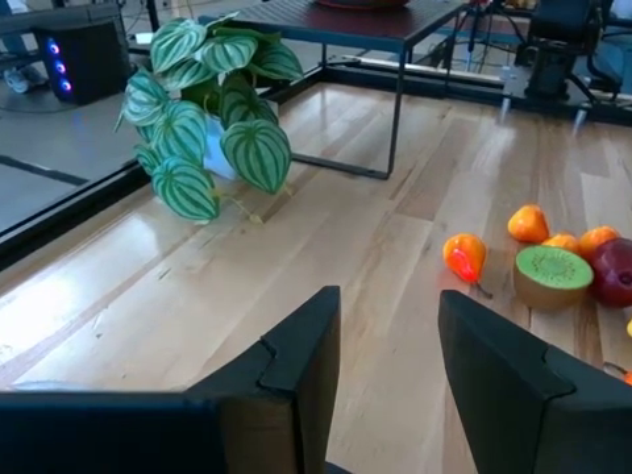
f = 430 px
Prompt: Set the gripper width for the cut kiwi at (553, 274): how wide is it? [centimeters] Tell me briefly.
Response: 4.9cm or so.

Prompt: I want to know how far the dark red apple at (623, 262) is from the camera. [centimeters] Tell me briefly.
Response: Looks like 28.5cm.

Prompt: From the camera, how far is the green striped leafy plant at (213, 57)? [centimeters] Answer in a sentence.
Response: The green striped leafy plant at (213, 57) sits about 35.6cm away.

